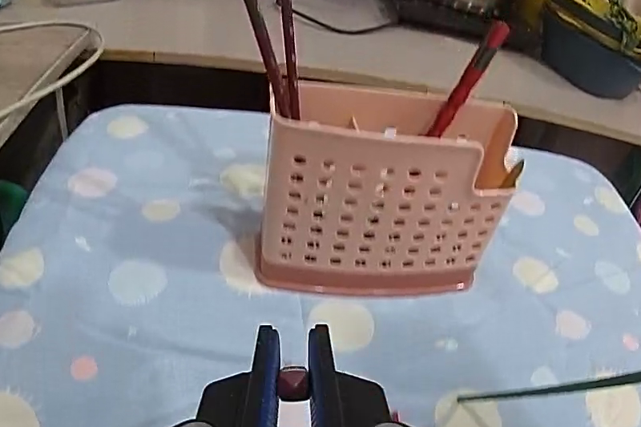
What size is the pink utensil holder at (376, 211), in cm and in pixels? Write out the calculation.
Real size ≈ 16.1 cm
Edge pixels: (378, 295), (400, 90)
Size in pixels = √((400 - 378)² + (295 - 90)²) = 206 px
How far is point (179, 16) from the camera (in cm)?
69.8
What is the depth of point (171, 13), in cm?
70.6
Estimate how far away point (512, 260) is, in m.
0.438
